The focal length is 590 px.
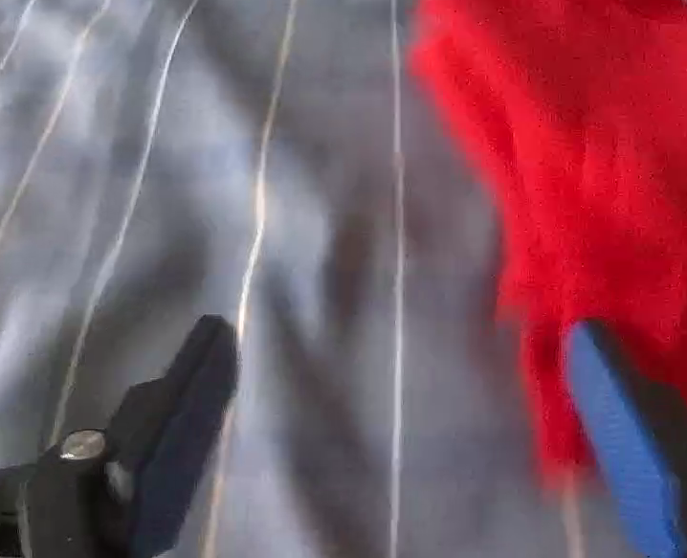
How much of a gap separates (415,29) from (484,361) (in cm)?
16.3

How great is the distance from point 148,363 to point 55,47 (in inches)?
6.64

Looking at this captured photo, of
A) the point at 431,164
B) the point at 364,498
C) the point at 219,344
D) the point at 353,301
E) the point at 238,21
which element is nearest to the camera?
the point at 219,344

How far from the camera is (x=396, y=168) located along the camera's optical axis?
0.685 ft

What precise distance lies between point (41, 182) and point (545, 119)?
0.18 m

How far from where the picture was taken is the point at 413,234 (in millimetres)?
194

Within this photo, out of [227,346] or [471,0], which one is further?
[471,0]

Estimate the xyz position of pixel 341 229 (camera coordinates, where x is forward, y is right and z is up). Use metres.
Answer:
(0.195, -0.001, 0.016)

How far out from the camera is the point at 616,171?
162 mm

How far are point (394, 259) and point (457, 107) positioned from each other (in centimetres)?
6.9

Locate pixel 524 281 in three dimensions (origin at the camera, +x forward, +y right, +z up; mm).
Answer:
(172, 54, -2)

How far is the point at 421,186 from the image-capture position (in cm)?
20.5

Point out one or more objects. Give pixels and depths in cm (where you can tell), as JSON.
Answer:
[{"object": "red garment", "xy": [674, 211]}, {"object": "grey striped bed cover", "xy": [119, 115], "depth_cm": 21.6}]

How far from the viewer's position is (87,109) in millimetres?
218

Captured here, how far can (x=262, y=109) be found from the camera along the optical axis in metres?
0.22

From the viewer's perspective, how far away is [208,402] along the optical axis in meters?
0.10

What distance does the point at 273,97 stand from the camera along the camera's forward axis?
8.84 inches

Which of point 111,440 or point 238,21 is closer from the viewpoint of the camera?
point 111,440
